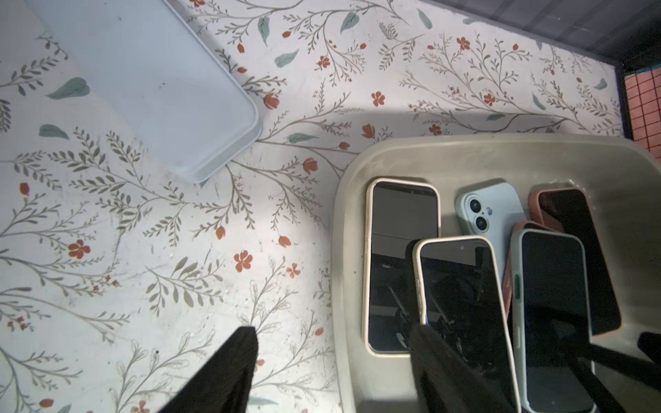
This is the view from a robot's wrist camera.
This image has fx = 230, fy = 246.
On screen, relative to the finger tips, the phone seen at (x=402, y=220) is higher.
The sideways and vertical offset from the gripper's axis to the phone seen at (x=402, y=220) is 70 millimetres right and 23 millimetres down.
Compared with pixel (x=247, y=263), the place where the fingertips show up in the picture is lower.
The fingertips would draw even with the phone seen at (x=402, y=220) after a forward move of 129 millimetres.
